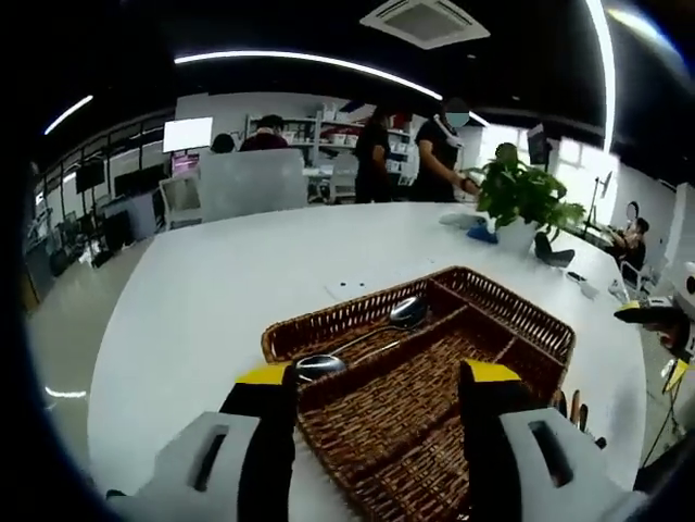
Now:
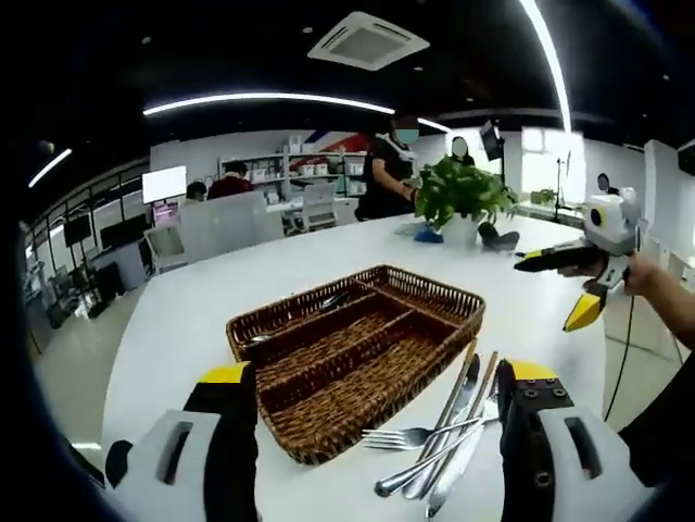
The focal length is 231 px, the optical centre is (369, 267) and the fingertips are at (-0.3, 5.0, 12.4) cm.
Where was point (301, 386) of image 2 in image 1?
[387, 442]
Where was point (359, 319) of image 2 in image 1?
[443, 338]
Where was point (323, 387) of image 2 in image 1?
[418, 442]
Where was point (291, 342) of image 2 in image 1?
[366, 371]
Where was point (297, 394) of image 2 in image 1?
[382, 453]
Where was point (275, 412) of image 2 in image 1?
[357, 481]
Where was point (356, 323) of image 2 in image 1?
[440, 343]
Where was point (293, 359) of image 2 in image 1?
[366, 395]
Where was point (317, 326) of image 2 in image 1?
[401, 350]
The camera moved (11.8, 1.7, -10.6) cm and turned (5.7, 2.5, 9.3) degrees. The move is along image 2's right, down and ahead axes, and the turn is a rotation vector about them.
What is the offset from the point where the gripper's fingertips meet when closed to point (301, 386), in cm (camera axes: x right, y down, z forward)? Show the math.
Same point in image 1: (387, 442)
Lens distortion: too large to triangulate
Depth ≈ 22.9 cm
Right of the camera ≈ -7.7 cm
Down from the camera ≈ 13.5 cm
Offset = (right, down, depth) - fingertips = (-7.7, 13.5, 22.9) - (-0.3, 5.0, 12.4) = (-7.4, 8.5, 10.5) cm
Is that point where the fingertips would close? no
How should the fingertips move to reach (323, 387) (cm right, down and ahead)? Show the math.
Same point in image 1: (418, 442)
Lens distortion: too large to triangulate
Depth ≈ 24.9 cm
Right of the camera ≈ -5.6 cm
Down from the camera ≈ 14.6 cm
Offset = (right, down, depth) - fingertips = (-5.6, 14.6, 24.9) - (-0.3, 5.0, 12.4) = (-5.3, 9.6, 12.5) cm
Is that point where the fingertips would close? no
